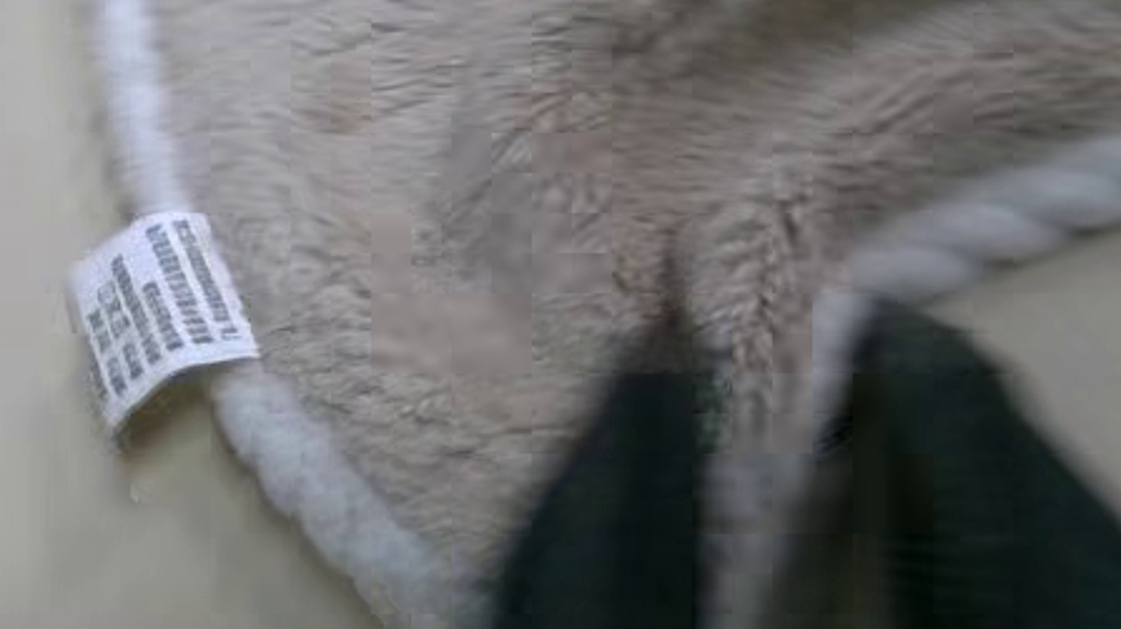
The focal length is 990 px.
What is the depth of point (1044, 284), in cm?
9.1
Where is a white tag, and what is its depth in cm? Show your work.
Position in the image: (164, 314)
Opposite edges: (88, 343), (231, 282)
Span in pixels = √((231 − 88)² + (343 − 282)²) = 155 px
Actual span ≈ 1.6 cm
Distance = focal length × actual span ÷ span in pixels = 990 × 1.6 ÷ 155 = 10.2 cm
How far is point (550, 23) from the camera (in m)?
0.104
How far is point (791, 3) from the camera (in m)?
0.092
